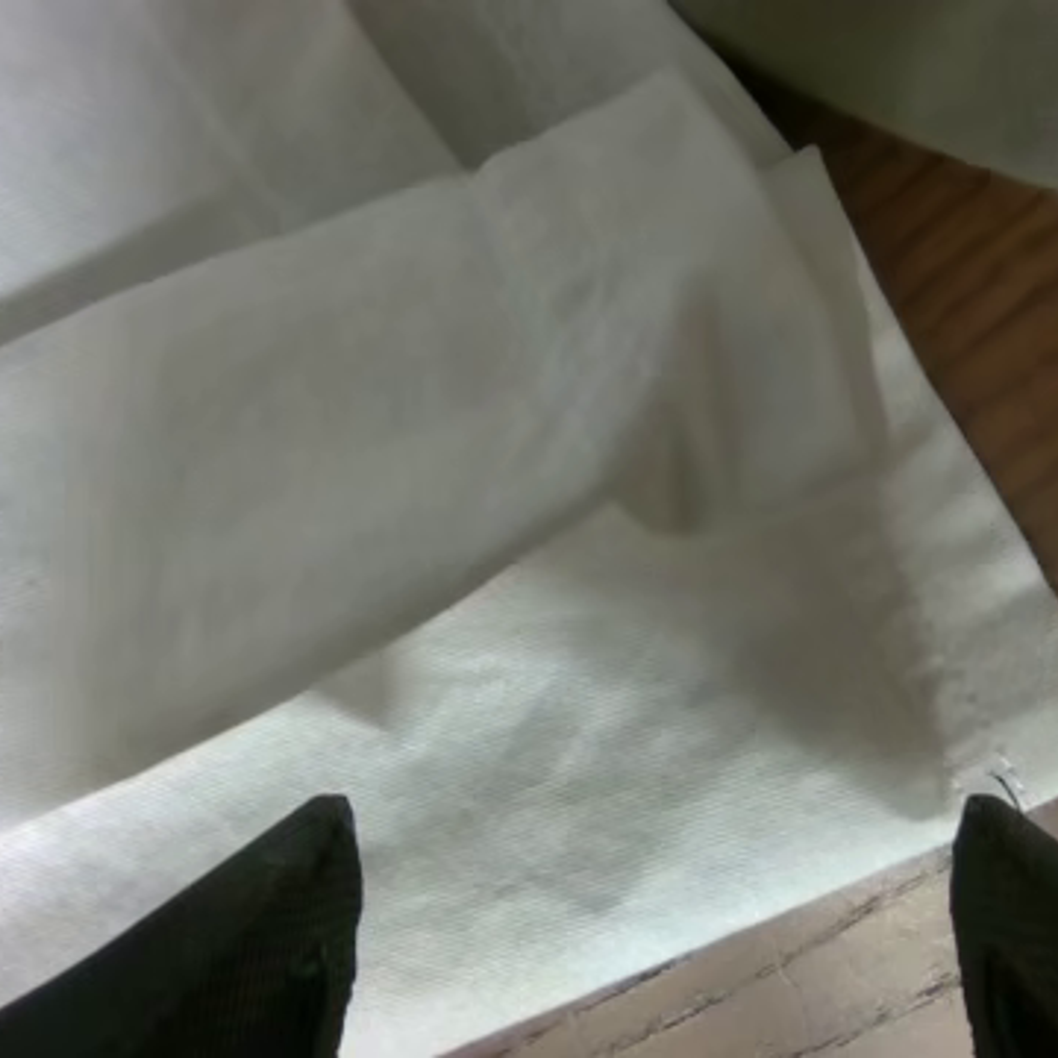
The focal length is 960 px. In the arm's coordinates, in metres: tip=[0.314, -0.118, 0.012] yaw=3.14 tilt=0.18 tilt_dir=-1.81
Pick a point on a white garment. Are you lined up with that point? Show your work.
White garment: pixel (527, 377)
Going straight down, the gripper lands at: (644, 756)
Error right in the image ≈ -0.013 m
Error up in the image ≈ 0.047 m
Image right, in the arm's axes = (cos(yaw), sin(yaw)) = (cos(3.14), sin(3.14)) = (-1.000, 0.002)
Image up, in the arm's axes = (-sin(yaw), cos(yaw)) = (-0.002, -1.000)
Move = error right · image right + error up · image up = -0.013 · (-1.000, 0.002) + 0.047 · (-0.002, -1.000) = (0.013, -0.047) m
New position = tip + move = (0.314, -0.118) + (0.013, -0.047) = (0.327, -0.165) m
Length of the move = √(0.013² + (-0.047)²) = 0.049 m
Lined up (within 0.02 m)? 0.049 ≥ 0.02, so no
